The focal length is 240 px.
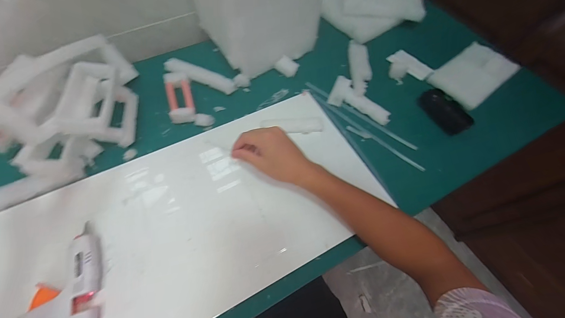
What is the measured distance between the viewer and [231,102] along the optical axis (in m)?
0.529

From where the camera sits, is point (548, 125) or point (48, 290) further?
point (548, 125)

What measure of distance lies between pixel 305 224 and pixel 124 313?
283 millimetres

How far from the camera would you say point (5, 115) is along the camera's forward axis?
36.7 cm

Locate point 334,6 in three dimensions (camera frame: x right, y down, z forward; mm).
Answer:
(138, -403, 646)

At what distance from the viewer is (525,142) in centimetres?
45.8

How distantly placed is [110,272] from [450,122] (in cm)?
65.8

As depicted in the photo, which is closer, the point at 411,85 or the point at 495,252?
the point at 411,85

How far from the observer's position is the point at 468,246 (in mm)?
1137

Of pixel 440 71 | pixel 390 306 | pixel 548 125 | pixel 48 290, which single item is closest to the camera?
pixel 48 290

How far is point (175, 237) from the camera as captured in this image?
0.385m

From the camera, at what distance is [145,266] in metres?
0.364

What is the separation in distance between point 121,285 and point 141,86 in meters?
0.389

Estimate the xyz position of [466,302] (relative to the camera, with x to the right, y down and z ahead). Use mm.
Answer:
(198, 155, 263)

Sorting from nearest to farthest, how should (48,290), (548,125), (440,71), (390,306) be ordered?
1. (48,290)
2. (548,125)
3. (440,71)
4. (390,306)

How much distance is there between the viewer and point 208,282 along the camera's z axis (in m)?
0.360

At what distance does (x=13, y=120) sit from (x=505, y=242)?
1.472 metres

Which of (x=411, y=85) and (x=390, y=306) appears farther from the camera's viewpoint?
(x=390, y=306)

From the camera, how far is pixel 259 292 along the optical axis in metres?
0.357

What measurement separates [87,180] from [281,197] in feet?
1.099

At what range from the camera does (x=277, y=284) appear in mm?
363

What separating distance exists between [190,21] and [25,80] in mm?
356

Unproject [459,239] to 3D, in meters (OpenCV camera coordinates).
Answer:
(0.852, 0.389, 1.175)
